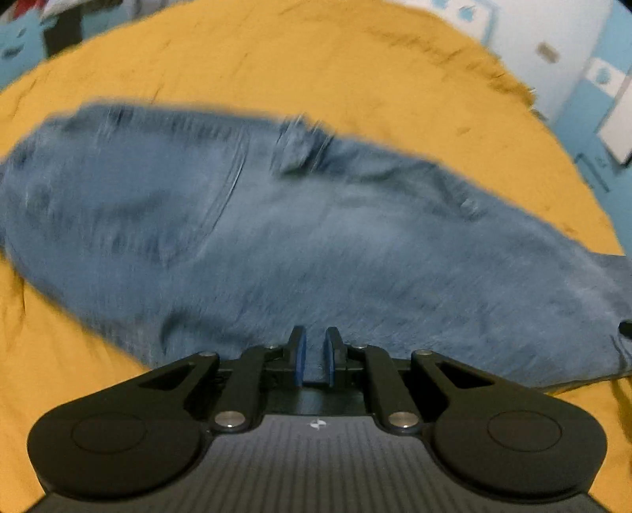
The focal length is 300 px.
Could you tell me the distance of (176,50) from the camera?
464 mm

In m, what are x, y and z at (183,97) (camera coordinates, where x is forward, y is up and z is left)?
(0.357, 0.249, 0.209)

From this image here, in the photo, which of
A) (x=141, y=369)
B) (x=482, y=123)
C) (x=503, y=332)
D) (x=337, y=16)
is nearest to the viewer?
(x=141, y=369)

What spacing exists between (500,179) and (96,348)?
54.2 centimetres

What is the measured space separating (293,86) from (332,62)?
204 mm

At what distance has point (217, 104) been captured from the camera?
355mm

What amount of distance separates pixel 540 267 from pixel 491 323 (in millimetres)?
141

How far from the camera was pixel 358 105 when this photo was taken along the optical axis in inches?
16.83

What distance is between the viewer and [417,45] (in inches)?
33.38

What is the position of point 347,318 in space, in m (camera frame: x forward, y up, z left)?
(0.199, -0.040, -0.019)

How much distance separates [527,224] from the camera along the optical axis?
31.5cm

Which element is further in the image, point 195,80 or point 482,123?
point 482,123

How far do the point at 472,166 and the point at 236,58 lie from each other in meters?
0.497

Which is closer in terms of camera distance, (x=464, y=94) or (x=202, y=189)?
(x=202, y=189)

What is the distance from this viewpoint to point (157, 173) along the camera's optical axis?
22.8 cm

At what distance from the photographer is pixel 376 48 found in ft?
2.340

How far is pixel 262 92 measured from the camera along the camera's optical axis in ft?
1.295

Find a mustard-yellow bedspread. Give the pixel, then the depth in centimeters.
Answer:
(316, 67), 50.3 centimeters
